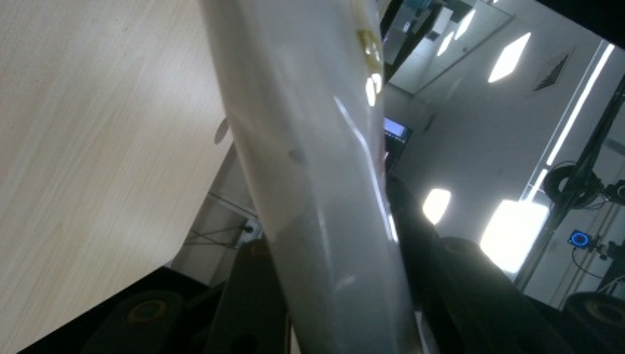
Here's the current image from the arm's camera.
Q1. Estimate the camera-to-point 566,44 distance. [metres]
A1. 2.89 meters

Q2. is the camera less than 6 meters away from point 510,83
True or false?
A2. true

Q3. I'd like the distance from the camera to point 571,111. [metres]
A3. 2.63 meters

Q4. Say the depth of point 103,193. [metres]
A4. 0.31 meters

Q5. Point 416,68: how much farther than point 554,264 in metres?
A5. 1.63 meters

